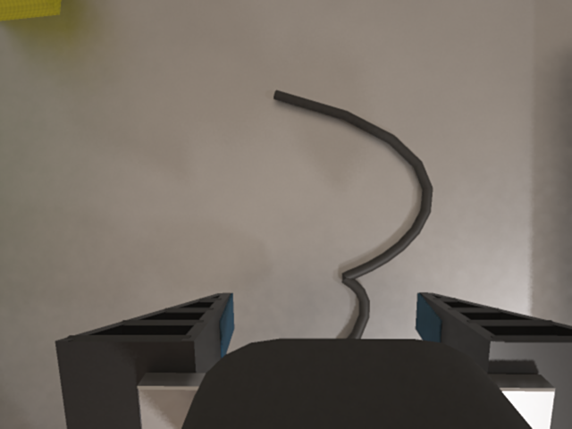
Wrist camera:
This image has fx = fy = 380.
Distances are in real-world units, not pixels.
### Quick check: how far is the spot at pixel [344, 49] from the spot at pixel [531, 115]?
11.0 centimetres

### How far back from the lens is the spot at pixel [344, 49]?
22.7 centimetres

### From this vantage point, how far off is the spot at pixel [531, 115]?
20.9 centimetres

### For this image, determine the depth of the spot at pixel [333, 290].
20.3 centimetres

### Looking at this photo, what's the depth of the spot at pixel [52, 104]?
24.1 centimetres

